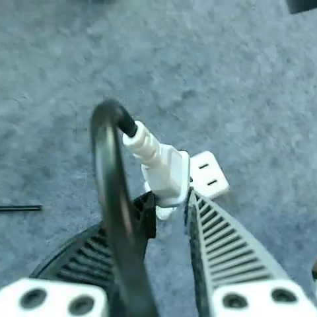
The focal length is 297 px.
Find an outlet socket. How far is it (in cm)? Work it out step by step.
Location: (209, 174)
Endpoints: (195, 156), (216, 197)
Apparent size = √((216 − 195)² + (197 − 156)²) = 46 px
Real size ≈ 3.1 cm
Distance from the camera = focal length × real size ÷ apparent size = 297 × 3.1 ÷ 46 = 20.0 cm
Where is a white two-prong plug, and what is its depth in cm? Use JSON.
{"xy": [161, 168], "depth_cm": 11.9}
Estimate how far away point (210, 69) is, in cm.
21.7
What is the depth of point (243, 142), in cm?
20.8
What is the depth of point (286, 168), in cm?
20.6
